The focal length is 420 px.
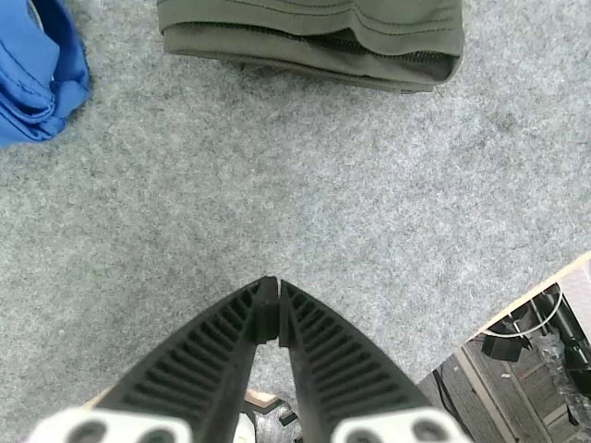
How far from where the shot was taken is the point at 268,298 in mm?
126

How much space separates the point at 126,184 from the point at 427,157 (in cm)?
17.0

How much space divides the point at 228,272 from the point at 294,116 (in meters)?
0.10

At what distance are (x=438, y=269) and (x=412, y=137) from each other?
3.21 inches

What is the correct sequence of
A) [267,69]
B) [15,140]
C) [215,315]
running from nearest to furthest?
1. [215,315]
2. [15,140]
3. [267,69]

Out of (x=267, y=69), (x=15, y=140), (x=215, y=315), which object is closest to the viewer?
(x=215, y=315)

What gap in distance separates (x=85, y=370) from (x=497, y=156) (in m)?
0.27

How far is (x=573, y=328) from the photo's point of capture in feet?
3.42

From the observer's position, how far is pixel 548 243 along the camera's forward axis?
26.5cm

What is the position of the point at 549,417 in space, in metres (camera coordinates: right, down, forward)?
(0.705, 0.562, 1.194)

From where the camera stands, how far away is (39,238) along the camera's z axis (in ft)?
0.72

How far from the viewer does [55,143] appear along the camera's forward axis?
0.708ft

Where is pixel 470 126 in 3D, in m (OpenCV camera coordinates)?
(0.099, -0.057, 0.248)

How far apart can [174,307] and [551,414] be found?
1338 millimetres

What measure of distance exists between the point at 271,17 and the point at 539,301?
110.8 cm

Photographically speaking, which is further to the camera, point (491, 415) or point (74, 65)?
point (491, 415)

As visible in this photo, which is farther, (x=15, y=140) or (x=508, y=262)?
(x=508, y=262)

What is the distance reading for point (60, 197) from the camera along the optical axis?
0.22 m

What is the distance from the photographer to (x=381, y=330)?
0.810 feet

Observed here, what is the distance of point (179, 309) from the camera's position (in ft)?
0.77

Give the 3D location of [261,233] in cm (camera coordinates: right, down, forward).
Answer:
(-2.4, 0.6, 23.5)

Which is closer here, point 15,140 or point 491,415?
point 15,140

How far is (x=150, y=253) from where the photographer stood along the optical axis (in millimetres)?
229
